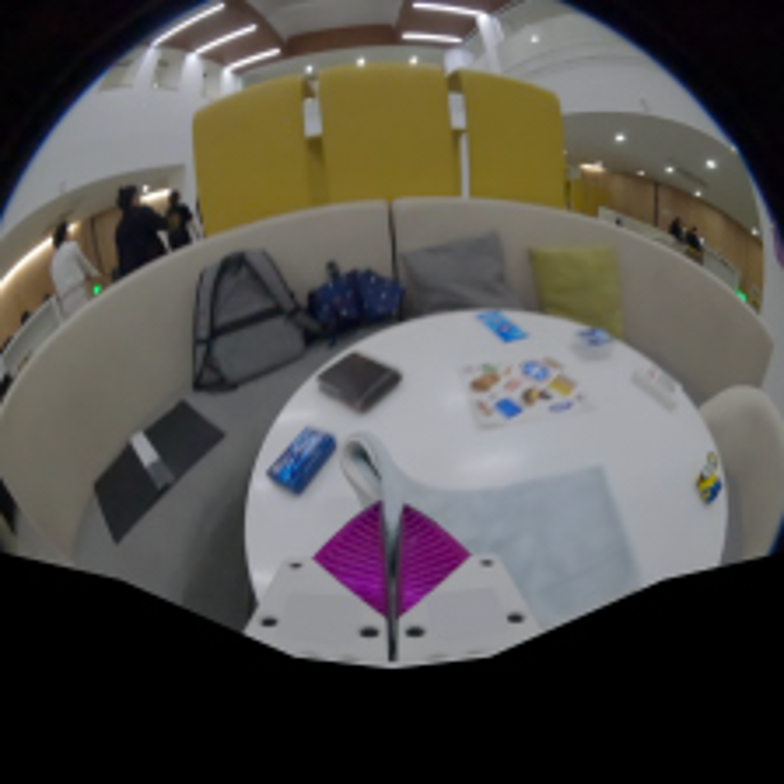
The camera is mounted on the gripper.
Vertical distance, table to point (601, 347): 1 in.
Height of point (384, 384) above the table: 1 in.
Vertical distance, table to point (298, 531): 0 in.
